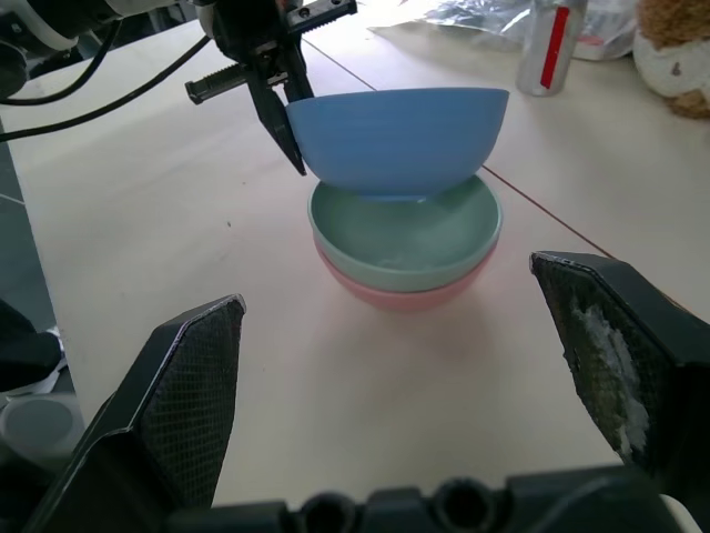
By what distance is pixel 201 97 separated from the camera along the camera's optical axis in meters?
0.281

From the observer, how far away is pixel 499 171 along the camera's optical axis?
1.332 feet

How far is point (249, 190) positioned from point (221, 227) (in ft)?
0.161

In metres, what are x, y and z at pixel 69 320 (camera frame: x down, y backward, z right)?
(0.041, -0.327, -0.211)

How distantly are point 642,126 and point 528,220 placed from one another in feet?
0.620

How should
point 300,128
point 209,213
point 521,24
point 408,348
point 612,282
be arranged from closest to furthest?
point 612,282 → point 300,128 → point 408,348 → point 209,213 → point 521,24

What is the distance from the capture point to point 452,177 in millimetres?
274

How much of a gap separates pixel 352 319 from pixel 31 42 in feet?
0.912

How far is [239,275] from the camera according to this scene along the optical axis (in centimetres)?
33.9

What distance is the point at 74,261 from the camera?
1.175 ft

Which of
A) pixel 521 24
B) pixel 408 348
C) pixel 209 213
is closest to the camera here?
pixel 408 348

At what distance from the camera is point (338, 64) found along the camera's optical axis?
1.802 ft

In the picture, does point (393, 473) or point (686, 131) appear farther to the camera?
point (686, 131)

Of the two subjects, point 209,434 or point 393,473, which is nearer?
point 209,434

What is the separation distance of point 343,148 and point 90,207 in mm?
289

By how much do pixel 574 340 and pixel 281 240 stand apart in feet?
0.974

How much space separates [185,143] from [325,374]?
29.7 centimetres

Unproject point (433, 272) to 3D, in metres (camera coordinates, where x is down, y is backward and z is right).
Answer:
(0.003, -0.228, 0.044)

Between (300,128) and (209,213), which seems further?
(209,213)

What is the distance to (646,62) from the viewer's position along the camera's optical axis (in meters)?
0.420

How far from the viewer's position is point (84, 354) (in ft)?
1.017

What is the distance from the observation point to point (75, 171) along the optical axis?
1.393ft

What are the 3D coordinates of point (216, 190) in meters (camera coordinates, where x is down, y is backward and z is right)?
(-0.070, -0.403, -0.122)
